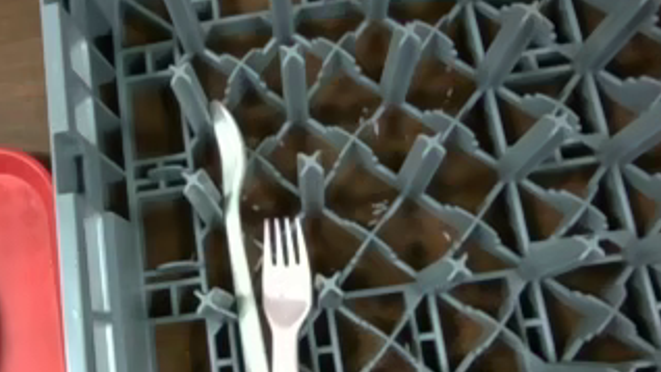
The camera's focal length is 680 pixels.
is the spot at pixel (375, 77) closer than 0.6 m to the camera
yep
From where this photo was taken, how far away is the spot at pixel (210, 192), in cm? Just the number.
32
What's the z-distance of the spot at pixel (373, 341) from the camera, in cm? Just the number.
36
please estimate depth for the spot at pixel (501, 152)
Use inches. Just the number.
15
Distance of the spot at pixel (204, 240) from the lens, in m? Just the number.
0.36
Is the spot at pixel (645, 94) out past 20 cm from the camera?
yep
